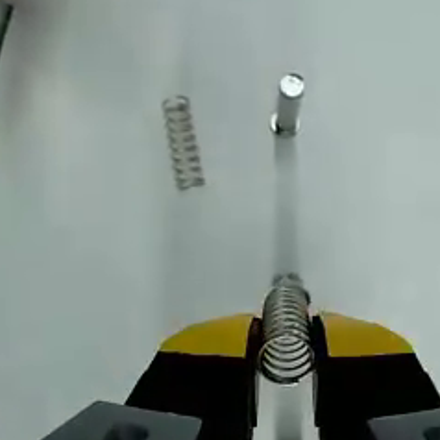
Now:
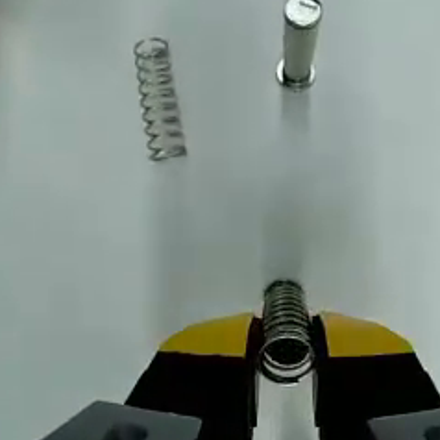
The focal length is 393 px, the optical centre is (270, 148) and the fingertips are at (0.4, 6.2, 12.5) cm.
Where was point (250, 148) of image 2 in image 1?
[252, 181]
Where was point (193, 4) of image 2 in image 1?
[206, 66]
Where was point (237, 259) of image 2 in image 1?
[244, 266]
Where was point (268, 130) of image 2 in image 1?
[266, 168]
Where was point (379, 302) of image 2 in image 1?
[375, 306]
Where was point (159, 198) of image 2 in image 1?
[179, 221]
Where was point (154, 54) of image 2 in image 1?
[178, 108]
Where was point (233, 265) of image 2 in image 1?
[241, 270]
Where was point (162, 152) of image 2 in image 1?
[186, 182]
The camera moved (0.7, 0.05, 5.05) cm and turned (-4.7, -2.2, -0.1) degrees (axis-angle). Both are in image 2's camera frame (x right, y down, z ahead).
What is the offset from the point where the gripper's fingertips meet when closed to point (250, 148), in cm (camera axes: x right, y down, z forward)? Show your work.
Same point in image 1: (252, 181)
Lens distortion: small
Without the rotation = (252, 181) rotated by (4.7, 2.2, 0.1) degrees = (267, 149)
Disparity in x = 267 − 250 = 17 px
Pixels from centre = 267 − 270 = -3 px
Depth = (focal length × move right − pixels from centre × move ahead) ÷ disparity = (393 × 0.7 − (-3) × 5.05) ÷ 17 = (275.1 − (-15.15)) ÷ 17 = 290.25 ÷ 17 = 17.1 cm
Right of the camera = (x − centre x) × depth ÷ focal length = (250 − 270) × 17.1 ÷ 393 = -0.9 cm
Down from the camera = (y − centre y) × depth ÷ focal length = (148 − 148) × 17.1 ÷ 393 = 0.0 cm
Offset = (right, down, depth) − fingertips = (-0.9, 0.0, 17.1) − (0.4, 6.2, 12.5) = (-1.3, -6.2, 4.6) cm
Would the fingertips close on that exact spot? no
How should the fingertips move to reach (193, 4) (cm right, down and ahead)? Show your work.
Same point in image 1: (206, 66)
Lens distortion: too large to triangulate
Depth ≈ 17.4 cm
Right of the camera ≈ -3.7 cm
Down from the camera ≈ -6.8 cm
Offset = (right, down, depth) − fingertips = (-3.7, -6.8, 17.4) − (0.4, 6.2, 12.5) = (-4.1, -13.0, 4.9) cm
Would the fingertips close on that exact spot? no
